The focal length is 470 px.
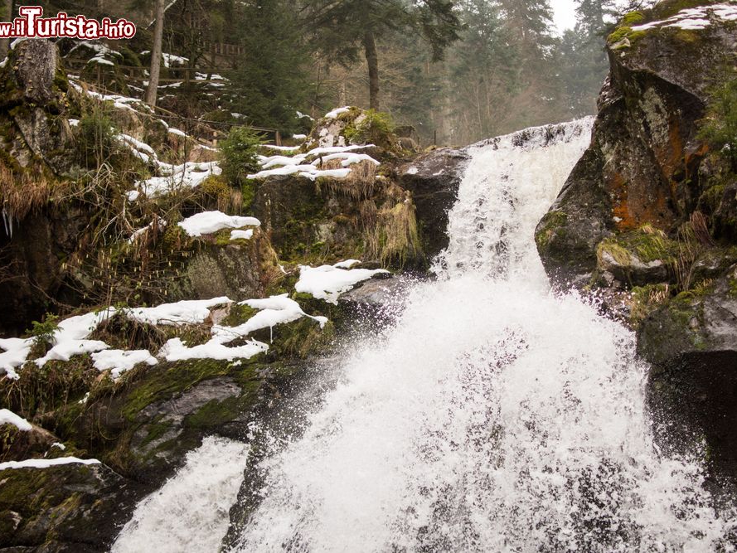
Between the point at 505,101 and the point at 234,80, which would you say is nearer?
the point at 234,80

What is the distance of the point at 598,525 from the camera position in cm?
397

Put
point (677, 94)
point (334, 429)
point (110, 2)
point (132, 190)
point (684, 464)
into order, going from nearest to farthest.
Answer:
point (684, 464) → point (334, 429) → point (677, 94) → point (132, 190) → point (110, 2)

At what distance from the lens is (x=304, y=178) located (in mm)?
8632

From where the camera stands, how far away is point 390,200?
8430 millimetres

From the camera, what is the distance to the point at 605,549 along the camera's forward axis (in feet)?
12.7

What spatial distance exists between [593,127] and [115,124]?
25.5 feet

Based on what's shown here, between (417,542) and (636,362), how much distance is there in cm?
279

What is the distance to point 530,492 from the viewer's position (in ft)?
13.9

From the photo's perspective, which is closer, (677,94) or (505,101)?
(677,94)

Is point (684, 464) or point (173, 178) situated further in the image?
point (173, 178)

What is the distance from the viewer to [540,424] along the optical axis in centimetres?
464

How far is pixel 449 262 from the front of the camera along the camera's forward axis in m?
7.87

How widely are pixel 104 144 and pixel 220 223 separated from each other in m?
2.20

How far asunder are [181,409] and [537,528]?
380cm

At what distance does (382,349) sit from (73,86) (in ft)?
22.2

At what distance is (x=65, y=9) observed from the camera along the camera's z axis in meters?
17.4

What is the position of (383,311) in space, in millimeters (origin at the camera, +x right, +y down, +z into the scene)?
(213, 489, 6575)

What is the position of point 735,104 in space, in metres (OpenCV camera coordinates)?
(4.05, -1.89, 5.05)

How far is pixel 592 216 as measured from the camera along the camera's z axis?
683 cm

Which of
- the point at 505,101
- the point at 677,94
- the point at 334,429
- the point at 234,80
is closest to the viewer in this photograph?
the point at 334,429

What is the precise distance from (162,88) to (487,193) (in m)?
13.4

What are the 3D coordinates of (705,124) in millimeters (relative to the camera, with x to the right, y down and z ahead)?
(4216, -1896, 5734)
